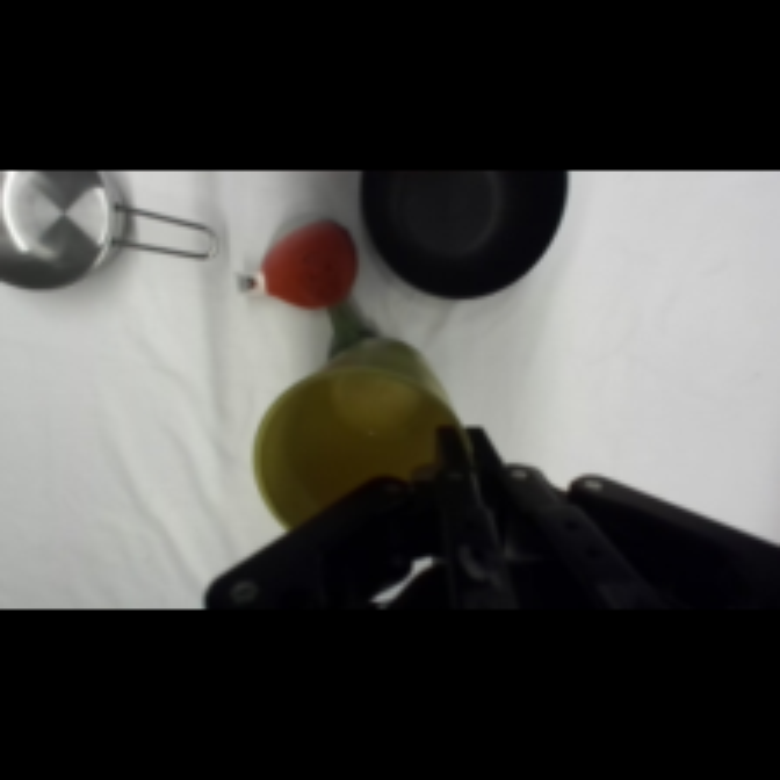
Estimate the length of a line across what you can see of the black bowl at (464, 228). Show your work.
True span ≈ 16.0 cm
Edge pixels: (370, 235), (551, 235)
Span in pixels = 551 - 370 = 181 px
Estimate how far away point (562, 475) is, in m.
0.500
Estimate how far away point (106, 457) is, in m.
0.439
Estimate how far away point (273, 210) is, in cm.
39.7
